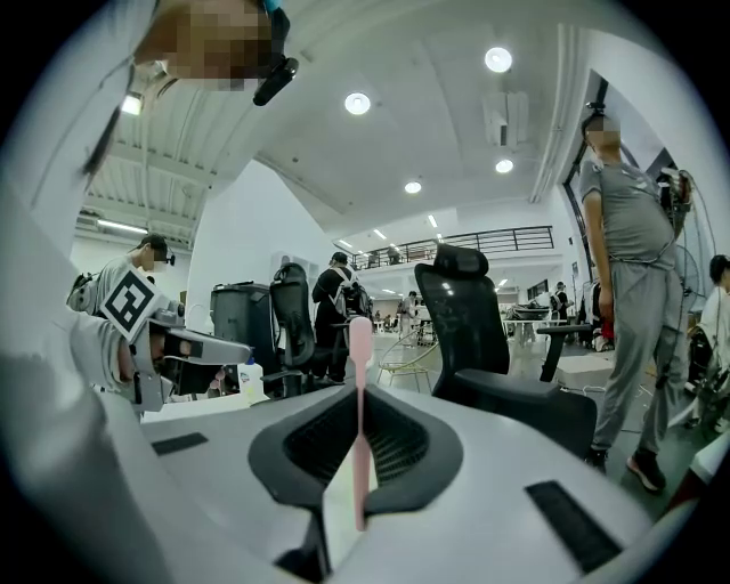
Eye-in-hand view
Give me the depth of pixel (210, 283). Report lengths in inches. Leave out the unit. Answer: 55.8
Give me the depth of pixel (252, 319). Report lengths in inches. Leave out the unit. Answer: 53.6
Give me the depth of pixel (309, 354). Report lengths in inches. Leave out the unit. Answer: 44.2
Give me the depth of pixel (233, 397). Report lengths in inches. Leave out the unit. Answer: 18.3
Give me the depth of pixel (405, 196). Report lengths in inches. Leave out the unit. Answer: 224.8
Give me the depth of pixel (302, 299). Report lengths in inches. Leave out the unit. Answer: 44.1
